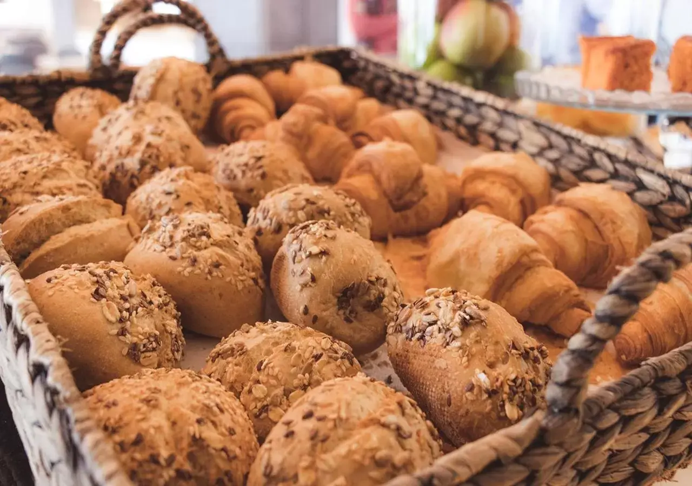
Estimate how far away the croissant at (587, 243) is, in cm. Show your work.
Edges: (556, 195), (626, 266)
Actual size ≈ 6.8 cm
Apparent size = sqrt((626 - 556)^2 + (266 - 195)^2) = 100 px
Focal length ≈ 770 px
Depth = focal length * actual size / apparent size = 770 * 6.8 / 100 = 52.4 cm
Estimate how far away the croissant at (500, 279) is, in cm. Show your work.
Edges: (427, 249), (591, 311)
Actual size ≈ 10.6 cm
Apparent size = sqrt((591 - 427)^2 + (311 - 249)^2) = 175 px
Depth = focal length * actual size / apparent size = 770 * 10.6 / 175 = 46.6 cm
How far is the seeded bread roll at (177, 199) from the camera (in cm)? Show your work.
Edges: (125, 209), (239, 207)
Actual size ≈ 7.5 cm
Apparent size = sqrt((239 - 125)^2 + (209 - 207)^2) = 114 px
Depth = focal length * actual size / apparent size = 770 * 7.5 / 114 = 50.7 cm
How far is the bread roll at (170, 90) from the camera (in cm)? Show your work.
Edges: (134, 76), (209, 113)
Actual size ≈ 7.6 cm
Apparent size = sqrt((209 - 134)^2 + (113 - 76)^2) = 84 px
Depth = focal length * actual size / apparent size = 770 * 7.6 / 84 = 69.7 cm
